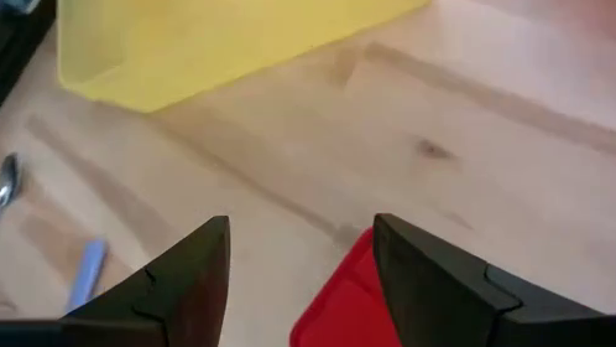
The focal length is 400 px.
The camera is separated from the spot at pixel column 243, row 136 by 11 inches.
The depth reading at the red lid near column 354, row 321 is 6 inches.
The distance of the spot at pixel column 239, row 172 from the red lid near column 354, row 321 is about 6 inches.
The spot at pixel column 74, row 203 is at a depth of 12 inches.
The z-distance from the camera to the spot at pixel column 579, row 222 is 8 inches.
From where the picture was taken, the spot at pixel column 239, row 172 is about 11 inches away.
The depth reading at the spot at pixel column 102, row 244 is 11 inches.
